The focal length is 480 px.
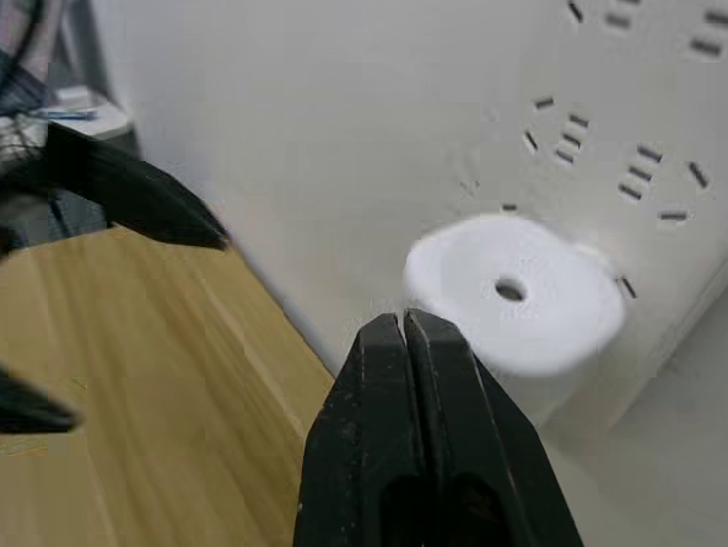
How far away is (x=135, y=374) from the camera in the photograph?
39.4cm

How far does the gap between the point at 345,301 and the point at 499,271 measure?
0.826 feet

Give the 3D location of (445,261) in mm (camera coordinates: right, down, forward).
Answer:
(22, -3, 131)

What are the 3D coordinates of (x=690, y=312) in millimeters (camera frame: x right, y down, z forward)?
(93, 11, 135)

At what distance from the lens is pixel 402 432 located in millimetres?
64

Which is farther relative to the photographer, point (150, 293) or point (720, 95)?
point (150, 293)

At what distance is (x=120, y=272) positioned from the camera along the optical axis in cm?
50.0

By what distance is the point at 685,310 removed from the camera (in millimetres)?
135

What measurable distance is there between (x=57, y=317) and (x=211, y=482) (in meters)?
0.239

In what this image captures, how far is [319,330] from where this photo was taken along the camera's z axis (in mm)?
434

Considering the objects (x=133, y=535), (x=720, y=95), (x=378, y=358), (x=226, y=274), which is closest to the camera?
(x=378, y=358)

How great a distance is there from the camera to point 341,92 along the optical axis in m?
0.290

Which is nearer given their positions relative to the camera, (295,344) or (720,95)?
(720,95)

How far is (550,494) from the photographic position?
0.193ft

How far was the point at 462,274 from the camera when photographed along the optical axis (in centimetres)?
12.9

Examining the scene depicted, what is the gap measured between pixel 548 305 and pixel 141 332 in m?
0.398

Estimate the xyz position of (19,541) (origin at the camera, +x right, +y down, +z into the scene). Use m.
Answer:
(-0.212, 0.164, 0.289)

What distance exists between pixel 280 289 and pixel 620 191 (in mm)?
375

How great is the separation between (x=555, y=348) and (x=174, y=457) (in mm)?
308

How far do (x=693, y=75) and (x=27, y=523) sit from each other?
1.319 feet

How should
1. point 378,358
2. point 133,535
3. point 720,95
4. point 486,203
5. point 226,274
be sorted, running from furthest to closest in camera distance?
point 226,274 > point 133,535 > point 486,203 > point 720,95 > point 378,358

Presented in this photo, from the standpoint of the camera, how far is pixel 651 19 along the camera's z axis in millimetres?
122
